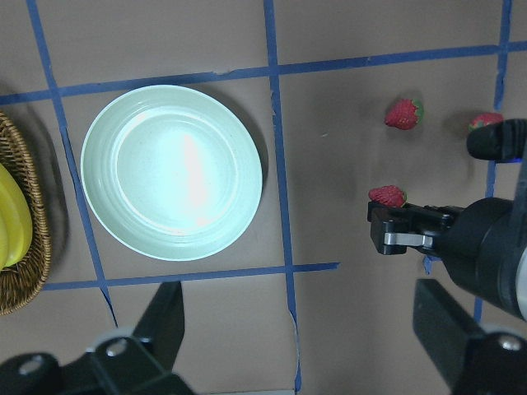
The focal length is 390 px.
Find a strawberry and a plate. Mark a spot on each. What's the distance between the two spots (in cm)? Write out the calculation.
Strawberry: pixel (407, 113), depth ≈ 38.8 cm
Plate: pixel (170, 168), depth ≈ 43.5 cm
Gap across the image ≈ 25.5 cm
Depth gap = 43.5 - 38.8 = 4.7 cm
Straight-line distance = sqrt(gap across the image^2 + depth gap^2) = sqrt(25.5^2 + 4.7^2) = 25.9 cm
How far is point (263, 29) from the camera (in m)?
0.392
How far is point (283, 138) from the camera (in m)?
0.428
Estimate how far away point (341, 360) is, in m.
0.526
